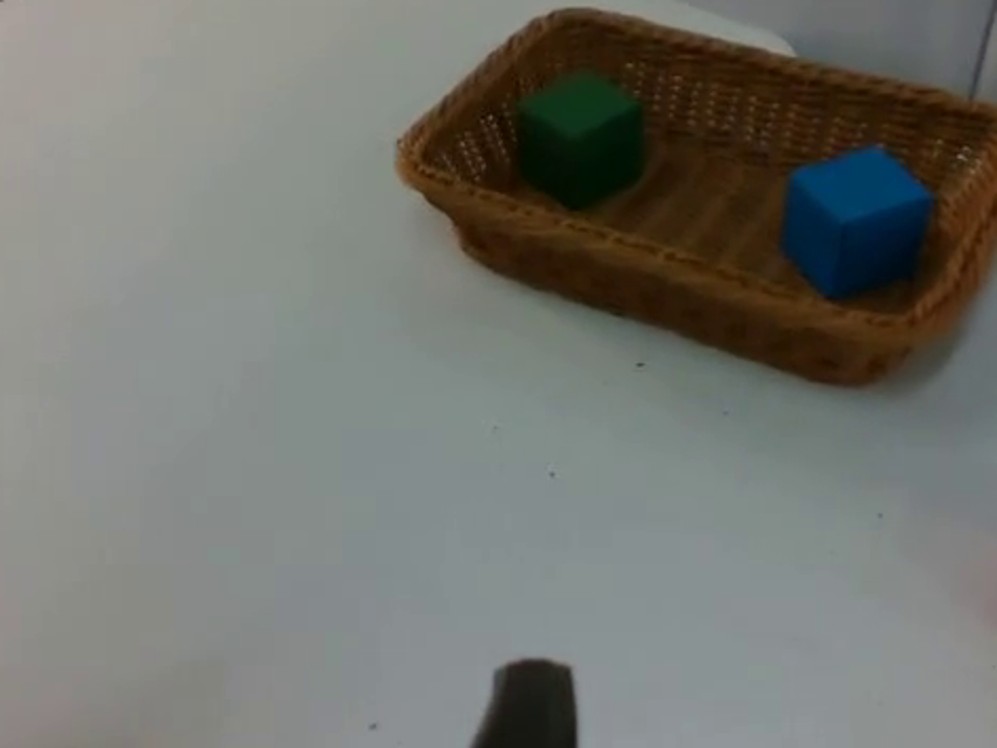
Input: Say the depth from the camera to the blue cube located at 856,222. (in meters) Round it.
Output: The depth is 0.61 m.
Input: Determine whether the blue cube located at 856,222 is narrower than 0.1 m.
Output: Yes.
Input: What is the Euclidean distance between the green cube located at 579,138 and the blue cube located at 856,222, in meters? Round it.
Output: ~0.15 m
